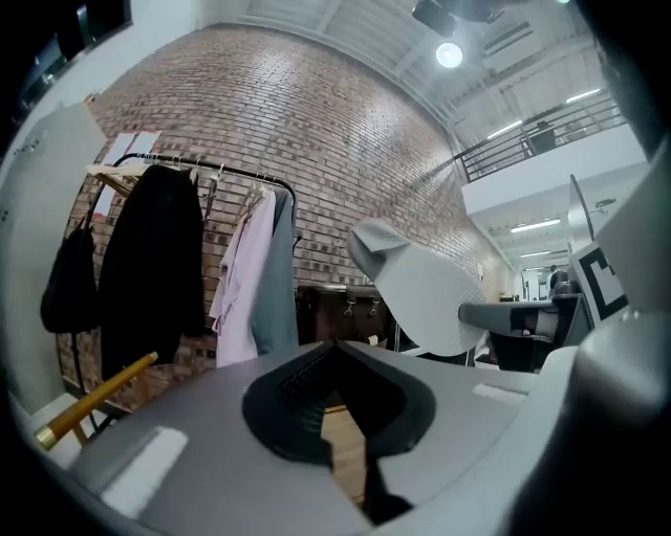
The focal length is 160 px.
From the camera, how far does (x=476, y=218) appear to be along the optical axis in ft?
7.788

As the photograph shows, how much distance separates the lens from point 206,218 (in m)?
0.638

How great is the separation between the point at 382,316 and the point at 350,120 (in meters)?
1.786

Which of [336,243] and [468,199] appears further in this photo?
[468,199]

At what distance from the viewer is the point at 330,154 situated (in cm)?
108.3

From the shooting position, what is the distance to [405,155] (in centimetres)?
159.3

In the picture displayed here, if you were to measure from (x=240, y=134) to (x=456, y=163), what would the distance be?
4060 millimetres

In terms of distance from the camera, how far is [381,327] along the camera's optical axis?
0.582m

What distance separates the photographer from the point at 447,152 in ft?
8.093

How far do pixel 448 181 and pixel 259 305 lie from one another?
10.153 feet

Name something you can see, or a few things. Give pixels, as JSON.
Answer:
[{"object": "slipper", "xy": [419, 289]}]

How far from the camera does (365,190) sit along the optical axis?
1.197 meters

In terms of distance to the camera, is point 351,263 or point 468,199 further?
point 468,199

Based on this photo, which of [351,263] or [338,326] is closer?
[338,326]

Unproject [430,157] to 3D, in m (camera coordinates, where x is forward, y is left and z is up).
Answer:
(1.951, -1.461, 1.689)

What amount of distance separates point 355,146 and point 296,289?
133.4 centimetres

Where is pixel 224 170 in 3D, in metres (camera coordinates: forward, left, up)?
(0.549, 0.488, 0.425)

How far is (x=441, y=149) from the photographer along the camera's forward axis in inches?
92.15
